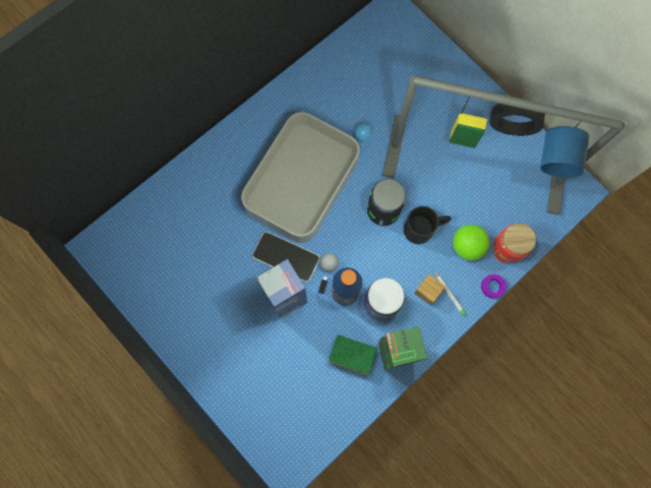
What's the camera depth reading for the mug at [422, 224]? 1.47 m, roughly.
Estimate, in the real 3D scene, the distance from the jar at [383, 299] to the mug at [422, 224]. About 0.25 m.
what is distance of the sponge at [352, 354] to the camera I'd estimate 1.37 m.
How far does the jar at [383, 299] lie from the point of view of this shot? Approximately 1.32 m.
